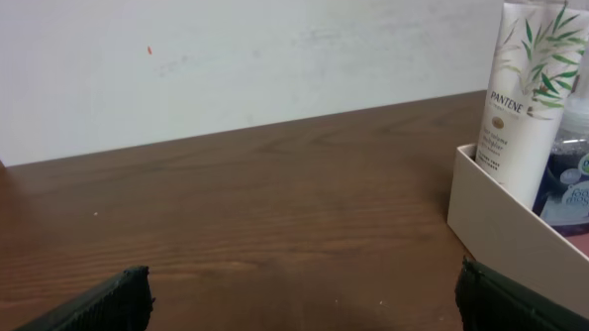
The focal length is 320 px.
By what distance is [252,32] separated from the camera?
538mm

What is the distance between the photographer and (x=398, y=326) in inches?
9.75

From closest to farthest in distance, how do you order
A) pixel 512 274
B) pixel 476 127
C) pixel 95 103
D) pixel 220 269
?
pixel 512 274 < pixel 220 269 < pixel 476 127 < pixel 95 103

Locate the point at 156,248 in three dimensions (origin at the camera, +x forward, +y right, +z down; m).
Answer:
(0.370, -0.158, 0.095)

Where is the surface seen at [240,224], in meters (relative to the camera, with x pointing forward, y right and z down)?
(0.383, -0.065, 0.070)

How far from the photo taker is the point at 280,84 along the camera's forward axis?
1.926 feet

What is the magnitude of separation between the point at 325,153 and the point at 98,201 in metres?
0.35

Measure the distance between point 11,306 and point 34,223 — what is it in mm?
160

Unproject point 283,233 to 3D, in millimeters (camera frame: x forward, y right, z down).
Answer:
(360, -12, 76)

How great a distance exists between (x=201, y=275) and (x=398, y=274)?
19.2 cm

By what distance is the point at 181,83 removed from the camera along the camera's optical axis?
57.7 cm

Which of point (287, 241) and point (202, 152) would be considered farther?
point (202, 152)

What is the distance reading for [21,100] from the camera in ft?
1.89

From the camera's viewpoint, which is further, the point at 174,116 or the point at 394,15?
the point at 174,116

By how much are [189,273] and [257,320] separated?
9.9 centimetres

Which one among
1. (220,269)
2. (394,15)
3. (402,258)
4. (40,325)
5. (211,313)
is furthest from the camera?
(394,15)

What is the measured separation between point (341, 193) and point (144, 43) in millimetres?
414

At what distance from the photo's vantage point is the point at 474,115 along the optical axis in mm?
530

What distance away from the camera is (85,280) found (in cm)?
34.2

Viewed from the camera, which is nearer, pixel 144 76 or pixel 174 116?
pixel 144 76

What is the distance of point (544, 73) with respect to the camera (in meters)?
0.20

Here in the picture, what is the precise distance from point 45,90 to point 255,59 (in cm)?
37.9

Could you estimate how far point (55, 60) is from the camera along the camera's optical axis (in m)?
0.54
